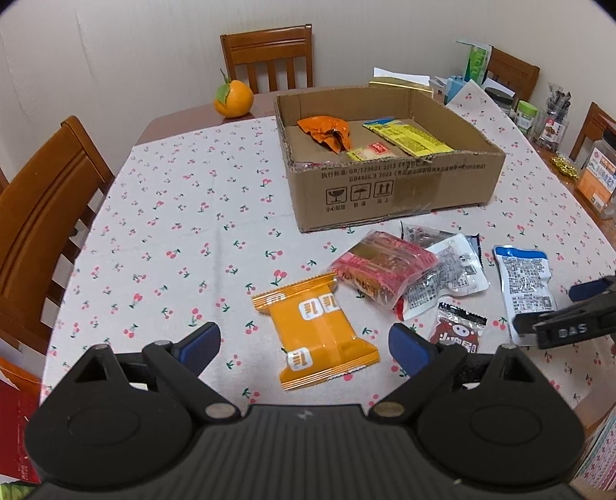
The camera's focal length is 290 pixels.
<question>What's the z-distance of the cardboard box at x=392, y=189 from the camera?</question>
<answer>Close to 10.6 inches.</answer>
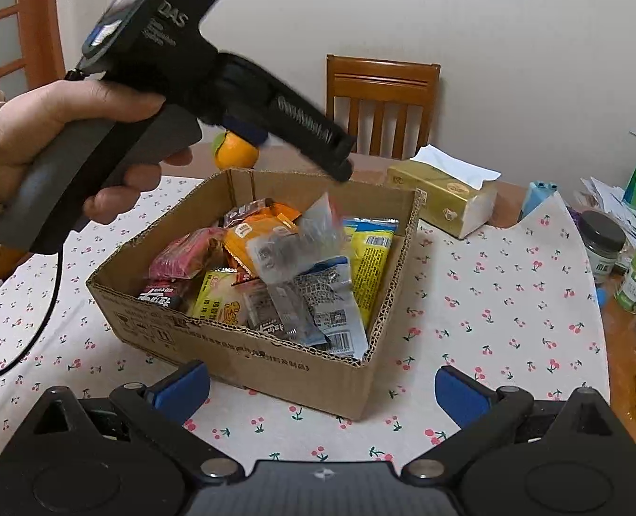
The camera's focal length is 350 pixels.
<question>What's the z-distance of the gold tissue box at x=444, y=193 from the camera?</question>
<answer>Close to 16.4 inches.</answer>
